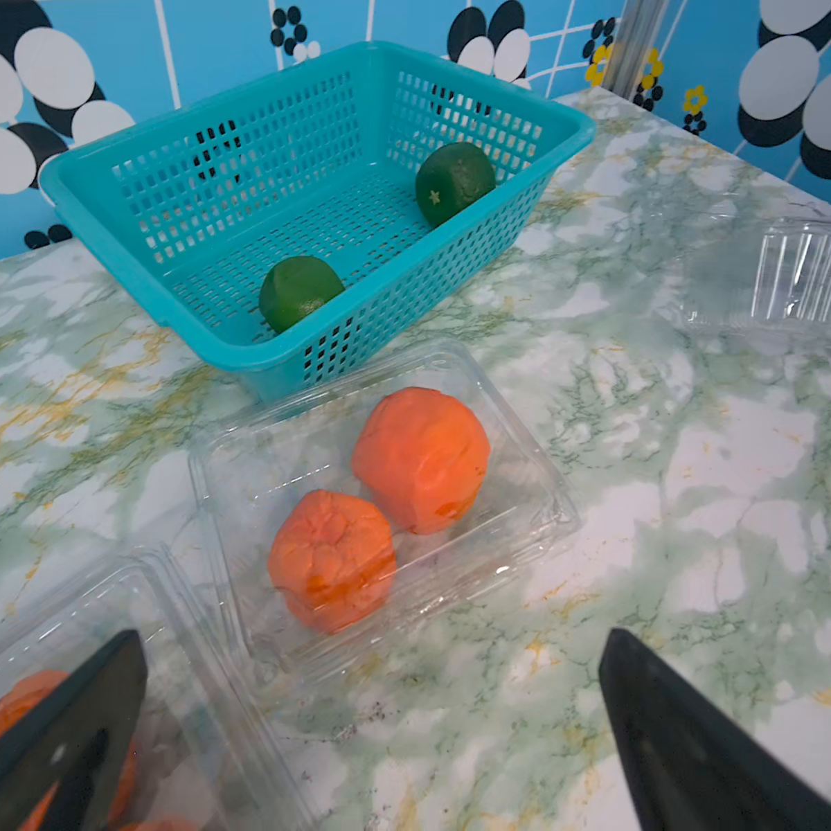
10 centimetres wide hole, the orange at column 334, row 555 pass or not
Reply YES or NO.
YES.

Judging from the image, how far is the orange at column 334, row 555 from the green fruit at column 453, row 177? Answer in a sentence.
The segment joining the orange at column 334, row 555 and the green fruit at column 453, row 177 has a length of 31.9 centimetres.

